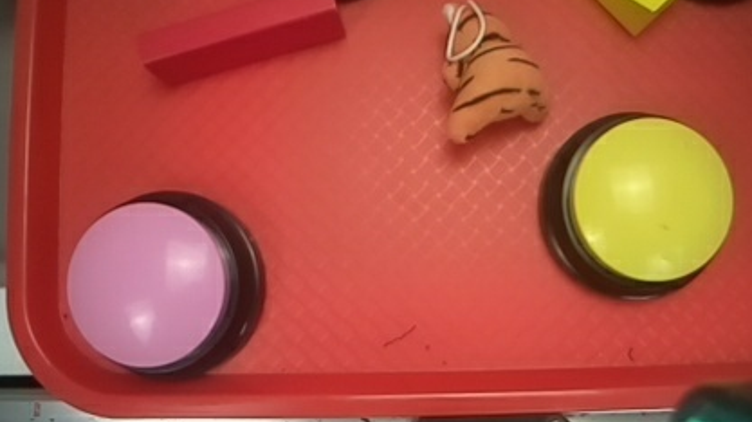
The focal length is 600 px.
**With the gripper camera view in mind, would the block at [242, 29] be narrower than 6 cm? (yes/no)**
yes

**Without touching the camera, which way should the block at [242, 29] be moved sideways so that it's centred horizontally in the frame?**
right

